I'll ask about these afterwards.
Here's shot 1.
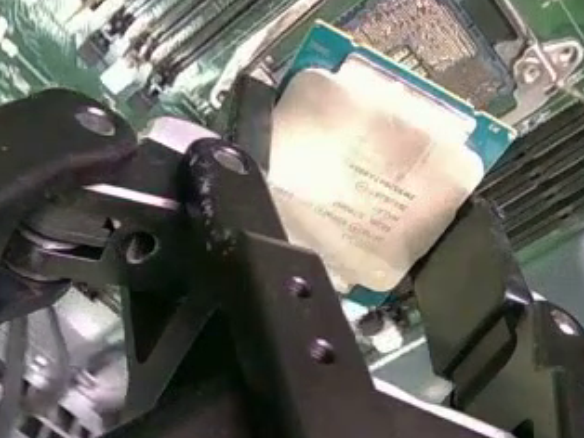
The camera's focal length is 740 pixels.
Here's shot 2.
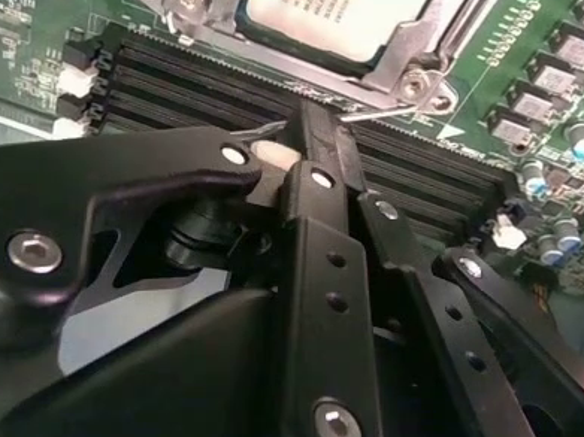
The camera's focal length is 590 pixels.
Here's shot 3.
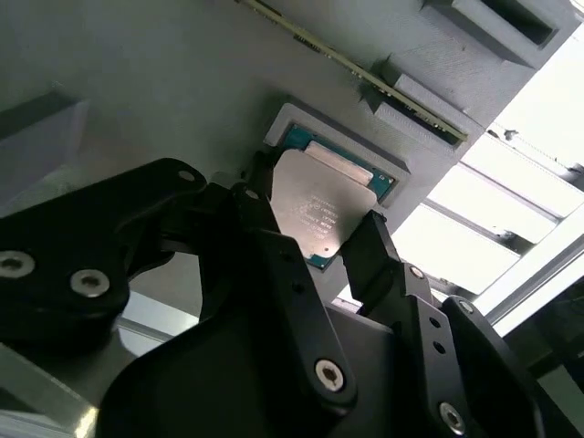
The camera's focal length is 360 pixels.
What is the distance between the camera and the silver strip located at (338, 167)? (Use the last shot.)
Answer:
0.140 m.
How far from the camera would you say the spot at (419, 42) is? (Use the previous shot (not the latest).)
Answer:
0.163 m.
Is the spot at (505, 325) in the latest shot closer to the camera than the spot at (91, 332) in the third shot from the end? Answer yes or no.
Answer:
Yes.
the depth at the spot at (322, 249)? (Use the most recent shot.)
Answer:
0.155 m.
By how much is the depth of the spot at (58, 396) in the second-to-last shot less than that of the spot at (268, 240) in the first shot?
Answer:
0.031 m.
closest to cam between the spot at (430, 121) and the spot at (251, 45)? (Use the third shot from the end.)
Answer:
The spot at (430, 121).
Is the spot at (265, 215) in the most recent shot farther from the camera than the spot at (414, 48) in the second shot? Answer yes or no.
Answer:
No.
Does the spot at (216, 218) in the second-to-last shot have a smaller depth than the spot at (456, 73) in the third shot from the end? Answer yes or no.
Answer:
Yes.
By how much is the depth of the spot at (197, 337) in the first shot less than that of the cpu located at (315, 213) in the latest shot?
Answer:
0.053 m.
